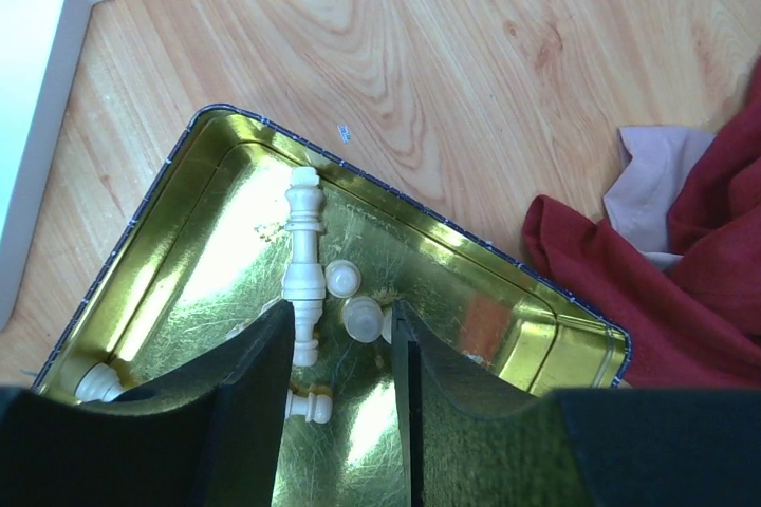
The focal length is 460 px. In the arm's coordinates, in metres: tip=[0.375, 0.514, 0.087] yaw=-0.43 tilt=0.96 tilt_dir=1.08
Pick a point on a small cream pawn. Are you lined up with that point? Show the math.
Small cream pawn: pixel (313, 406)
Going straight down, the gripper lands at: (336, 306)
Error right in the image ≈ -0.010 m
Error up in the image ≈ -0.041 m
Image right, in the arm's axes = (cos(yaw), sin(yaw)) = (cos(-0.43), sin(-0.43)) = (0.909, -0.417)
Image up, in the arm's axes = (-sin(yaw), cos(yaw)) = (0.417, 0.909)
Move = error right × image right + error up × image up = -0.010 × (0.909, -0.417) + (-0.041) × (0.417, 0.909) = (-0.026, -0.033) m
New position = tip + move = (0.375, 0.514) + (-0.026, -0.033) = (0.349, 0.481) m
Length of the move = √((-0.026)² + (-0.033)²) = 0.042 m
Lined up (within 0.02 m)? 0.042 ≥ 0.02, so no
